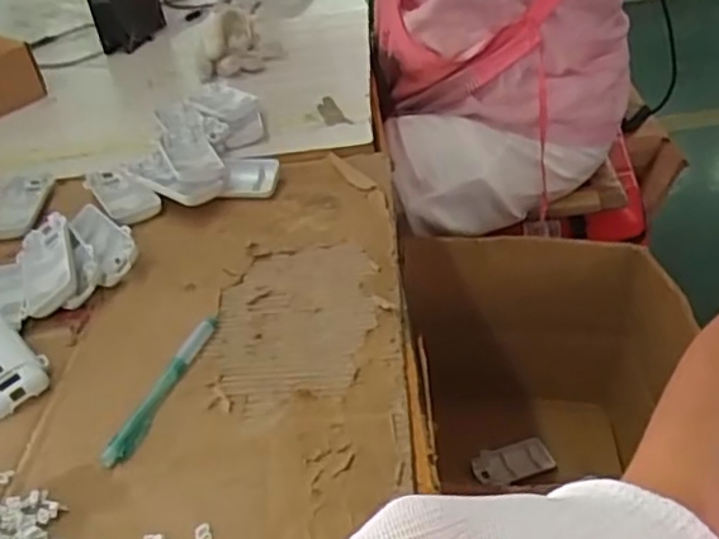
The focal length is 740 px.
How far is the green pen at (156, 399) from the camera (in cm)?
48.0
